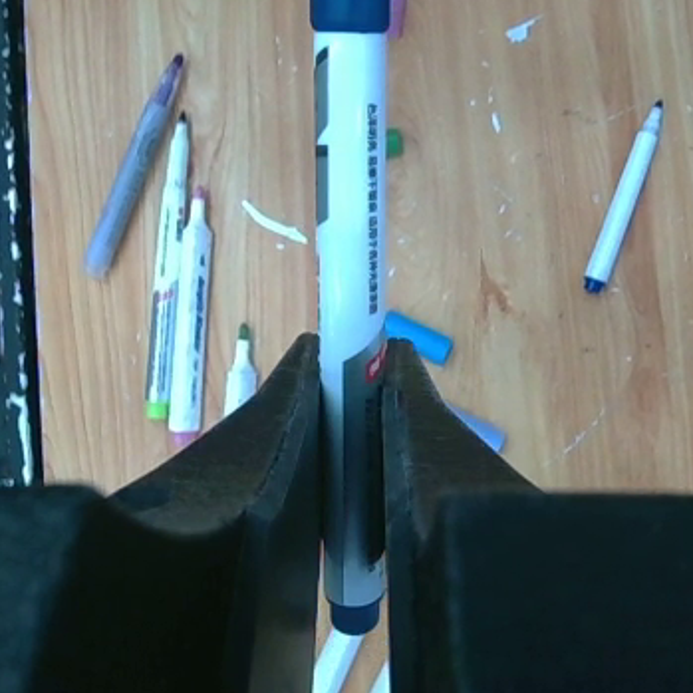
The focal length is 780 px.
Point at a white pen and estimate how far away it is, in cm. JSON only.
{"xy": [624, 203], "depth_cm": 32.5}
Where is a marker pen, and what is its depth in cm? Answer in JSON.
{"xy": [195, 243], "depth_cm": 33.1}
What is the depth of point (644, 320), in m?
0.33
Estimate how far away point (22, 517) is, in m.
0.03
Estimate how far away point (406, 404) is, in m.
0.11
